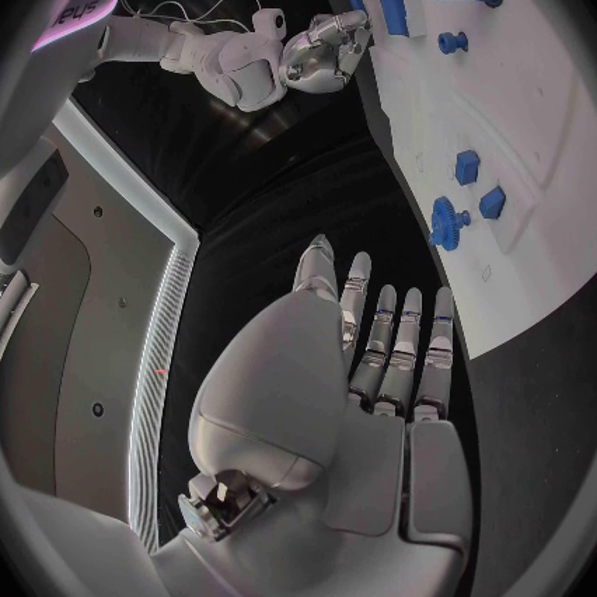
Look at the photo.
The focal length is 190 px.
Q1. What depth would a depth sensor at the camera report for the point at (203, 110) in cm?
A1. about 77.7 cm

Q2. Which of the point at (268, 294) and the point at (168, 437) is at the greater distance from the camera?
A2. the point at (168, 437)

Q3. Figure out whether the point at (348, 157) or the point at (166, 439) is nearer the camera.
A3. the point at (348, 157)

Q4. Camera-to-point at (195, 285) range in cm?
A4. about 136.9 cm

Q5. Does the point at (297, 164) sit beyond the 40 cm mark from the camera?
A5. yes

